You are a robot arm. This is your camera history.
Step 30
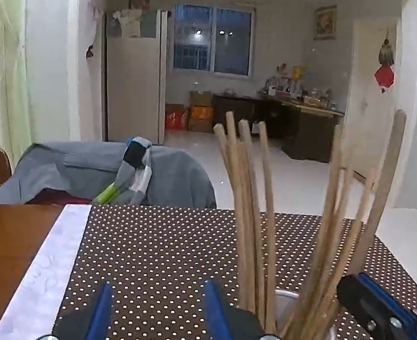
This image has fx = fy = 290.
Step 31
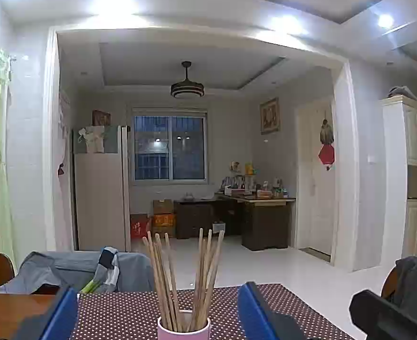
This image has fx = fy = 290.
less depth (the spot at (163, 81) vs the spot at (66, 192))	the spot at (66, 192)
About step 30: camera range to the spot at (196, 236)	46 centimeters
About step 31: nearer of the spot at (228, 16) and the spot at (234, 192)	the spot at (228, 16)
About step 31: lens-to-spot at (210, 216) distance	467 centimeters
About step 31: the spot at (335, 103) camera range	313 centimeters
